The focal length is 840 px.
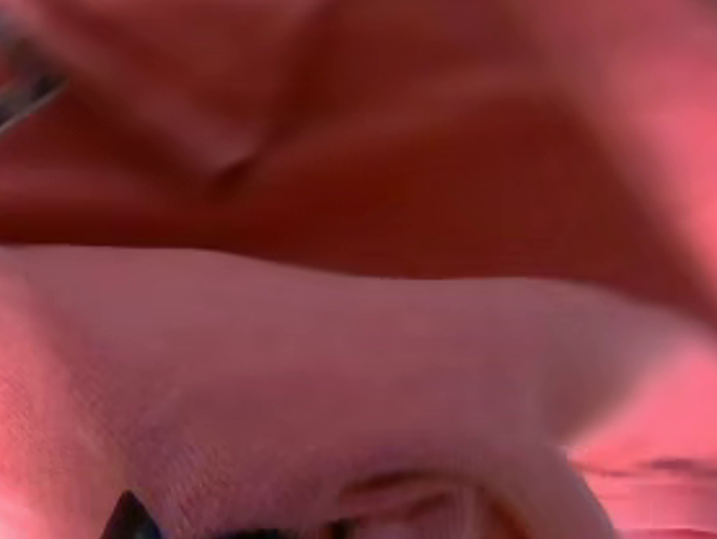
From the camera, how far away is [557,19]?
0.307 metres

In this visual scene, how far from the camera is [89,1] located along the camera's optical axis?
0.295 metres

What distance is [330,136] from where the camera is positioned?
0.982ft

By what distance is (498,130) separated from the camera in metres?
0.303

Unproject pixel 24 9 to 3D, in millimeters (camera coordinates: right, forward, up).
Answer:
(-123, 291, 97)

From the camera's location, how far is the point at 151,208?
285mm

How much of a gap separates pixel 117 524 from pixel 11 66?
25.0 cm

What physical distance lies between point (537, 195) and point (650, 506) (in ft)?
0.352

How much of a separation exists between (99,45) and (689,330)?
0.732ft

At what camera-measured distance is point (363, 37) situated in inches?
11.94

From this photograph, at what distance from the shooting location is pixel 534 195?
301mm

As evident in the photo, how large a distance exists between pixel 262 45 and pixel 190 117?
3.7 centimetres

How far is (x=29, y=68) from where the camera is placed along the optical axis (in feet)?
0.945

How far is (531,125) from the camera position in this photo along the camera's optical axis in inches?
11.98

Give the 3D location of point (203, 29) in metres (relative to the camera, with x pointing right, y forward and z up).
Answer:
(-0.057, 0.299, 0.087)

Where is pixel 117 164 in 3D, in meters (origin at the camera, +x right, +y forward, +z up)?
(-0.085, 0.288, 0.037)

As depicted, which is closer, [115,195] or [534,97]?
[115,195]

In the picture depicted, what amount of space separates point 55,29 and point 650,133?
8.31 inches

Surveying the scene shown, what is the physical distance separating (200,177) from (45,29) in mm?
81
